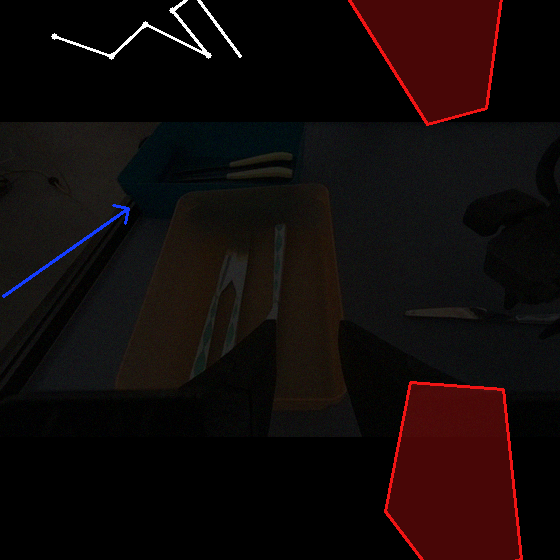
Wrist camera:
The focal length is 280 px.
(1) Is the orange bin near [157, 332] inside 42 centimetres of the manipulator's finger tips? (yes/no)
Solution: yes
